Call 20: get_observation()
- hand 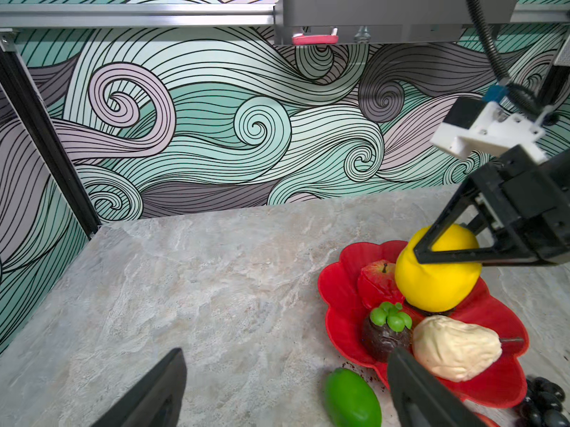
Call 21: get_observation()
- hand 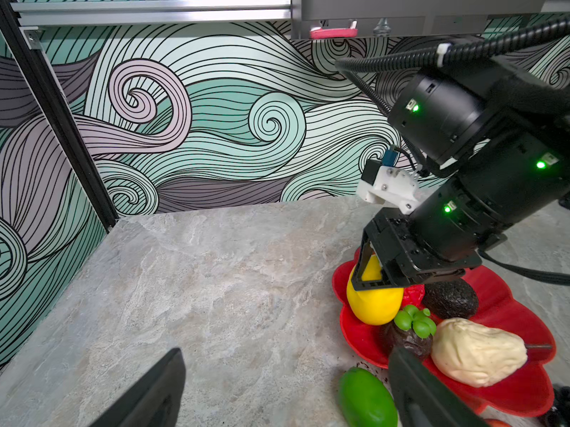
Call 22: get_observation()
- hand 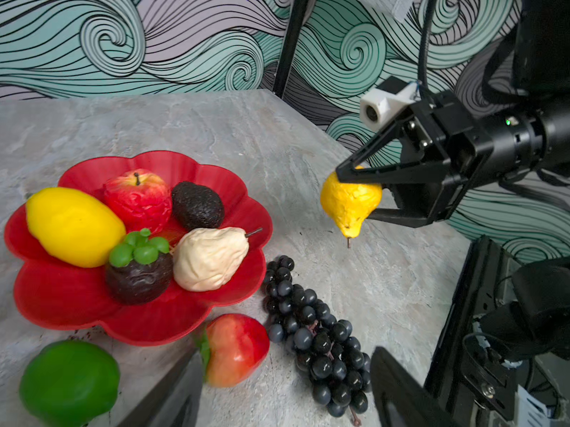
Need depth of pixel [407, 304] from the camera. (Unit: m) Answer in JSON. {"value_m": 0.365}
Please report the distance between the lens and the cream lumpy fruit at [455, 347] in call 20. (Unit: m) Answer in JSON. {"value_m": 0.258}
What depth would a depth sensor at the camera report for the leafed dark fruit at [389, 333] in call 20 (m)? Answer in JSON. {"value_m": 0.286}
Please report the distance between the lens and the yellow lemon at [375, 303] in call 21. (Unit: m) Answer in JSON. {"value_m": 0.282}
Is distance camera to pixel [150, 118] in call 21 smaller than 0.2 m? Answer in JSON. {"value": false}
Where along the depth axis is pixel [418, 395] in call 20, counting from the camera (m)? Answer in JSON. {"value_m": 0.072}
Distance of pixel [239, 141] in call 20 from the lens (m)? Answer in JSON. {"value_m": 0.597}
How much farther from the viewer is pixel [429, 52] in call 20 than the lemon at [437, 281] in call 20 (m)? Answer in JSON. {"value_m": 0.352}
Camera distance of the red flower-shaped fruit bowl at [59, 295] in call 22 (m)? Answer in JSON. {"value_m": 0.209}
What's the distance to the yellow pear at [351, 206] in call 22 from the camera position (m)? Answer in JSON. {"value_m": 0.205}
